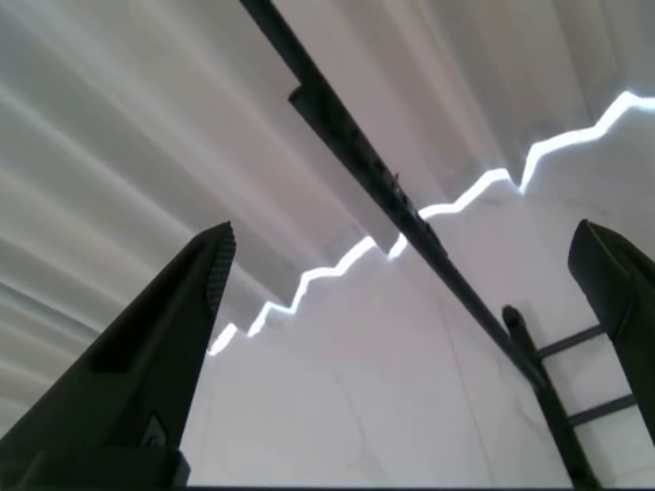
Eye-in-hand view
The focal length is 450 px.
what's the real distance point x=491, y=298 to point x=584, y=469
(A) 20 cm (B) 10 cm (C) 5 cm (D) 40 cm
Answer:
(D) 40 cm
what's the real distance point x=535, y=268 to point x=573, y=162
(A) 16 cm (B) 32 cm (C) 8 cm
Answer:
(B) 32 cm
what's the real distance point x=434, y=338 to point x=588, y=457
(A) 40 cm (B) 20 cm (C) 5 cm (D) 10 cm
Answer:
(A) 40 cm
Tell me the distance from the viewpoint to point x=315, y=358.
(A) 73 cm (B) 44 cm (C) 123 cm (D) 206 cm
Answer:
(C) 123 cm
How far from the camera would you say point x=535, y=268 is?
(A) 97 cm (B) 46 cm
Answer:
(A) 97 cm
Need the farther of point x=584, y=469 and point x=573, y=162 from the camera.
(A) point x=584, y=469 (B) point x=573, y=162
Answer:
(B) point x=573, y=162
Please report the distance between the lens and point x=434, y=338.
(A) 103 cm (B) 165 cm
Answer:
(A) 103 cm
